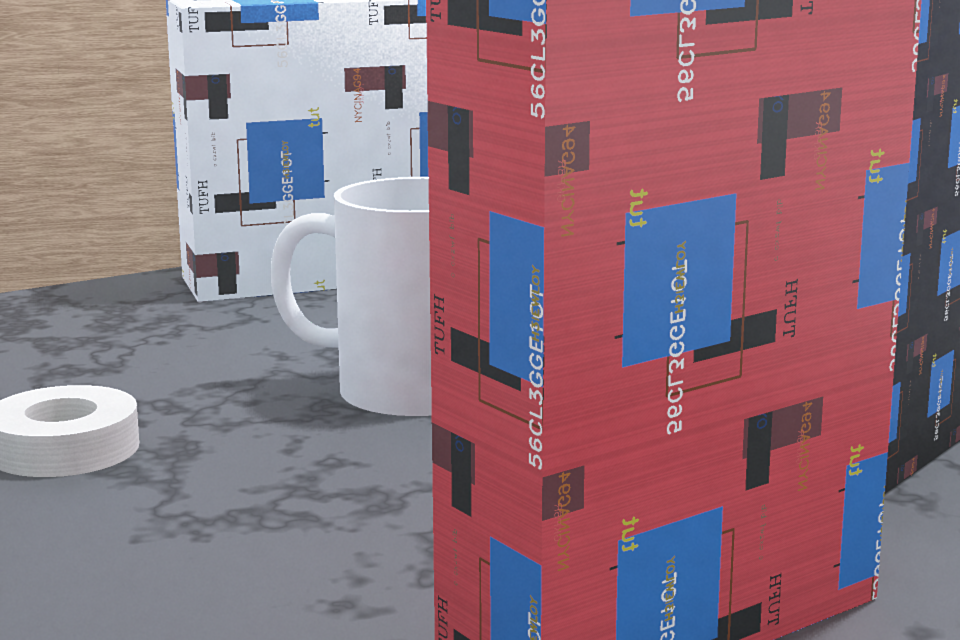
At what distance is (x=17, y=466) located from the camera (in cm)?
69.2

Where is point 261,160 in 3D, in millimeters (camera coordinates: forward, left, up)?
(940, 129, 94)

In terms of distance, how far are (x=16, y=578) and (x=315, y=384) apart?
23.9 cm

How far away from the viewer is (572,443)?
0.47 meters

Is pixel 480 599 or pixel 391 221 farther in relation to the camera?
pixel 391 221

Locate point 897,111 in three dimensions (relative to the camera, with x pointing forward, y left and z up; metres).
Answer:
(0.520, -0.136, 0.068)

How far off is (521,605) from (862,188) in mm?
175

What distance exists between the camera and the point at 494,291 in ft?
1.54

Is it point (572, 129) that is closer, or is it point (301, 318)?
point (572, 129)

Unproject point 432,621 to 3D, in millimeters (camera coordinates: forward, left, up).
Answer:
(562, 17, -106)

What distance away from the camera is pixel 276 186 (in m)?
0.95

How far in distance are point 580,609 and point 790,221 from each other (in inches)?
5.44

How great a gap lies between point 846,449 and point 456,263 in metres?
0.16

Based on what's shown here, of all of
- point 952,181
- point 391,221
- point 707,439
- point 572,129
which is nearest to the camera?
point 572,129

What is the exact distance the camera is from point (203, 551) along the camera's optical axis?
618 millimetres

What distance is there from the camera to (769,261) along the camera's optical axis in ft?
1.64

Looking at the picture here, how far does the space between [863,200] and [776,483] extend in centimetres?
9.7

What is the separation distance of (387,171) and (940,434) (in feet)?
1.30

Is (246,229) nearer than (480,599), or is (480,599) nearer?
(480,599)

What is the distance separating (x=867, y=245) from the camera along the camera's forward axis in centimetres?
52.7

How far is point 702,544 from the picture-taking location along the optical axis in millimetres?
513

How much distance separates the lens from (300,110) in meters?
0.94

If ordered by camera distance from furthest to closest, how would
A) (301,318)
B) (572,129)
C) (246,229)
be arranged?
(246,229) > (301,318) > (572,129)
